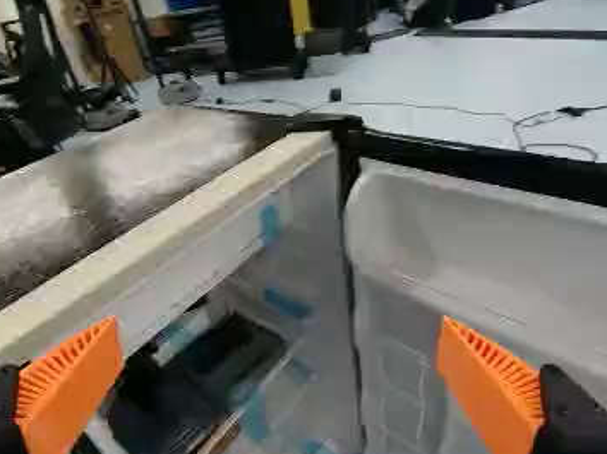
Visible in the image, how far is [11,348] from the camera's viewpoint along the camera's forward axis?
0.282m

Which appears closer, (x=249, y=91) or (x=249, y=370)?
(x=249, y=370)

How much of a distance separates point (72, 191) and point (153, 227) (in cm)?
17.4

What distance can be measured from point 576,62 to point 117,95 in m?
3.897

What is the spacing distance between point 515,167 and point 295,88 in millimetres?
3546

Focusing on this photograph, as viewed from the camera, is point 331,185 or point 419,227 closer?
point 419,227

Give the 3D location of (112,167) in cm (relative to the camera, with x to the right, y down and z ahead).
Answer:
(-25.7, -8.0, 54.0)

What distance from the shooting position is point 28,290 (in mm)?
337

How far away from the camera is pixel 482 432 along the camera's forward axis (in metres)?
0.146

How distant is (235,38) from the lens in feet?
13.230

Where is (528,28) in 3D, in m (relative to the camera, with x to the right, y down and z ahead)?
(2.239, -1.974, 4.204)

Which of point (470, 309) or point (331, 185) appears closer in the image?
point (470, 309)

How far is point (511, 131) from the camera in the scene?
92.25 inches

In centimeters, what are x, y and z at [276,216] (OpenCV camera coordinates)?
(-4.2, -1.5, 64.1)

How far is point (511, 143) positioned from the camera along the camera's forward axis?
87.19 inches

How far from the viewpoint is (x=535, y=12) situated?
468.3 cm

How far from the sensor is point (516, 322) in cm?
44.4

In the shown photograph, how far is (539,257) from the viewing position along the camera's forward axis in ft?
1.390

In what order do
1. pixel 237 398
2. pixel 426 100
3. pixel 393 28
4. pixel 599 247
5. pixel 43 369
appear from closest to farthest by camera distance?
pixel 43 369 → pixel 599 247 → pixel 237 398 → pixel 426 100 → pixel 393 28

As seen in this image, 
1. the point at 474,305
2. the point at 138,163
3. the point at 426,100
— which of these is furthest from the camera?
the point at 426,100

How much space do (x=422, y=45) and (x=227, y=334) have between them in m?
4.310

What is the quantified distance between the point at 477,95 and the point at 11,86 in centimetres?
273.4

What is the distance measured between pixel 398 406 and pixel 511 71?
3.300m
